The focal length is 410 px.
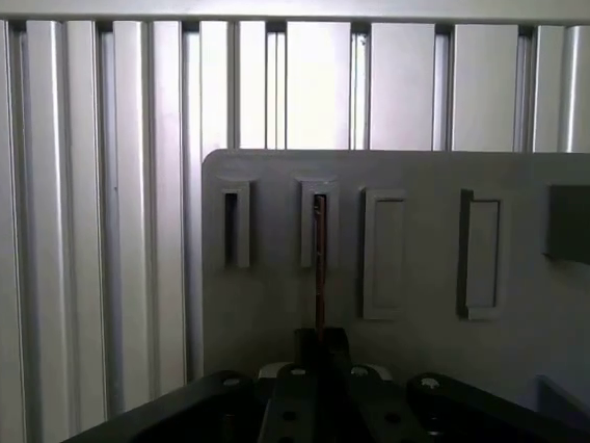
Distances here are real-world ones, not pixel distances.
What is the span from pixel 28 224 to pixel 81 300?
0.04 m

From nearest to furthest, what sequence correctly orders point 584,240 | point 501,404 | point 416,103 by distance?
1. point 501,404
2. point 584,240
3. point 416,103

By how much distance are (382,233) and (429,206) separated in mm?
26

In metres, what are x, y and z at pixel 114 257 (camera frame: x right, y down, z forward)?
(-0.086, 0.017, 0.194)

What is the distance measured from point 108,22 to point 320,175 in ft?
0.39

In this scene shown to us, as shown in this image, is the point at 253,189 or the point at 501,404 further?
the point at 253,189

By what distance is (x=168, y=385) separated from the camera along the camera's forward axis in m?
0.20

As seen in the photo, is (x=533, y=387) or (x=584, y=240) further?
(x=533, y=387)

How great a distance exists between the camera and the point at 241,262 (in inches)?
6.92

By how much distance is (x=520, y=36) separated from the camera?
7.68 inches

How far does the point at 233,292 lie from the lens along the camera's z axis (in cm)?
18.8

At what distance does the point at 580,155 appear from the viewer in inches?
7.50

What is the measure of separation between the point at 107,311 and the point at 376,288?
0.419 feet

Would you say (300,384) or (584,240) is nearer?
(300,384)

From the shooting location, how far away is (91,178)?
7.43 inches

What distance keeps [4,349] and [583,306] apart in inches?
10.93

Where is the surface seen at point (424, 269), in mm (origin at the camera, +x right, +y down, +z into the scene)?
(59, 22, 190)

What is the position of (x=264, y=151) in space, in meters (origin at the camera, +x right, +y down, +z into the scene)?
(-0.014, -0.031, 0.183)

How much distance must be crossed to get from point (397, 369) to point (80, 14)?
0.721 feet

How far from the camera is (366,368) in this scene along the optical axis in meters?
0.12

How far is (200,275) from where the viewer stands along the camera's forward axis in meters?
0.20

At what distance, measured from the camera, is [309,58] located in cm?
18.8

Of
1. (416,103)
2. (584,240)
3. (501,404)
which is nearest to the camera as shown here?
(501,404)
